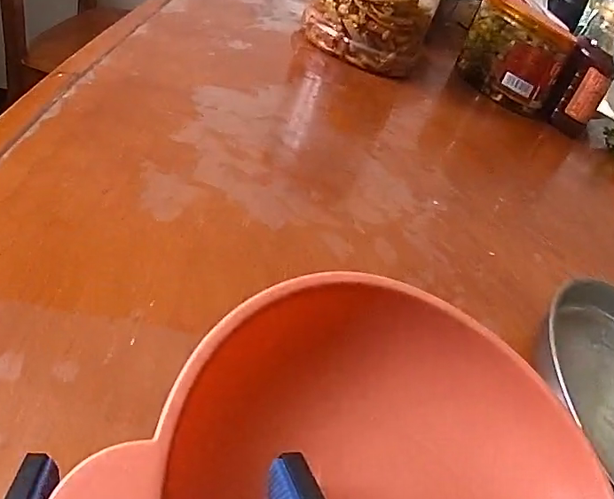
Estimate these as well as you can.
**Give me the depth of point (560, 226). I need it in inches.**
13.8 inches

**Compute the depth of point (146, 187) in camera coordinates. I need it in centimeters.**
21.9 centimeters

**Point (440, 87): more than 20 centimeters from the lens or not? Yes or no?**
yes

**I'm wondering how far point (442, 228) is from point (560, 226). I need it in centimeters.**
12.7 centimeters

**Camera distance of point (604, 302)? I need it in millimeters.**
267 millimeters

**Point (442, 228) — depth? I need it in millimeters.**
281 millimeters

